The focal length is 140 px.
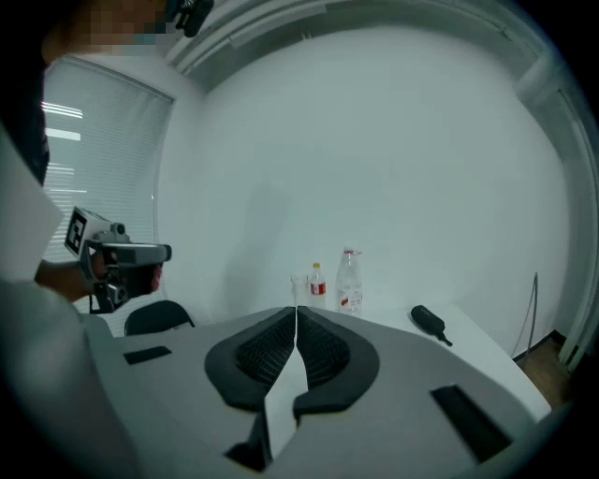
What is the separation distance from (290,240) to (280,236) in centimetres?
6.0

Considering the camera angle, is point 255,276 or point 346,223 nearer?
point 346,223

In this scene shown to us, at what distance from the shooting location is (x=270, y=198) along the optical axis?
2.325 feet

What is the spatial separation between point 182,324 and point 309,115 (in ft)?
5.00

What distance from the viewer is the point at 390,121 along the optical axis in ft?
1.55

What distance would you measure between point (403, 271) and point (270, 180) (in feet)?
2.53

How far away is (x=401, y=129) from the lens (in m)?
0.46

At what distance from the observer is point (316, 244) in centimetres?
64.4

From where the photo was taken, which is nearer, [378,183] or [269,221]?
[378,183]

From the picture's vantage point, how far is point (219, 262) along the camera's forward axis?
2.824ft

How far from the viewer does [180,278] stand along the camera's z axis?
0.83 metres

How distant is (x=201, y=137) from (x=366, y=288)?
5.213ft

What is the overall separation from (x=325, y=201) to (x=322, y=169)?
0.15 metres

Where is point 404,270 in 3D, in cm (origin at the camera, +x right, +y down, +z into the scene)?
(45.5, 14.6, 51.9)

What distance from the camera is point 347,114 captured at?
21.15 inches

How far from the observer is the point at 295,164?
650 mm

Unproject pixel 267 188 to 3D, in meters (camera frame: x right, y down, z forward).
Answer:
(-0.170, -0.256, 0.711)

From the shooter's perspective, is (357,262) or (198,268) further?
(198,268)

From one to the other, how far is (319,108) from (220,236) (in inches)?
36.96

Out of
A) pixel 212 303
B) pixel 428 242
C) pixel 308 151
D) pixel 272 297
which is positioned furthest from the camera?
pixel 212 303

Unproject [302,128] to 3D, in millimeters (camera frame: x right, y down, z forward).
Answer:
(17, -556, 620)

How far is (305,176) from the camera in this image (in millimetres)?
638

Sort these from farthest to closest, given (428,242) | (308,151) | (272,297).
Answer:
1. (272,297)
2. (308,151)
3. (428,242)
